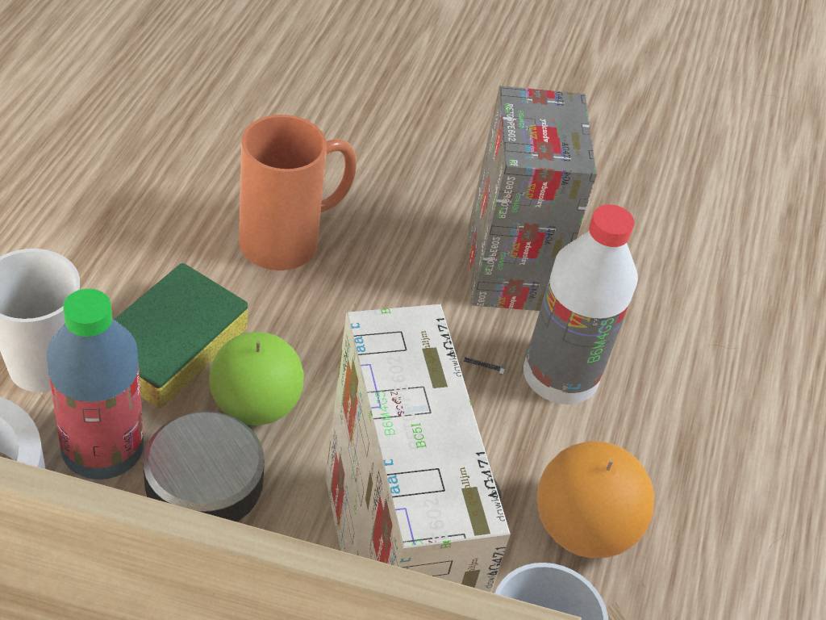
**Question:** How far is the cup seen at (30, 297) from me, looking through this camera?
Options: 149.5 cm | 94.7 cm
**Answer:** 94.7 cm

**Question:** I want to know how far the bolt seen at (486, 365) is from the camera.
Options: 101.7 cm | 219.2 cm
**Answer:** 101.7 cm

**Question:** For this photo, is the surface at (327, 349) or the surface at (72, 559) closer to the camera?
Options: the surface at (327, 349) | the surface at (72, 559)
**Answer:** the surface at (72, 559)

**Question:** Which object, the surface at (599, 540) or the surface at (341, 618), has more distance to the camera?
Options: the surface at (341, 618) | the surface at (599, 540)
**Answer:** the surface at (599, 540)

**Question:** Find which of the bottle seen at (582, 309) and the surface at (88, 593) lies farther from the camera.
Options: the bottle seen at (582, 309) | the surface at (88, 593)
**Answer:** the bottle seen at (582, 309)

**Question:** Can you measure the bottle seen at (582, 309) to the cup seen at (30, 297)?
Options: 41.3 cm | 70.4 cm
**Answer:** 41.3 cm

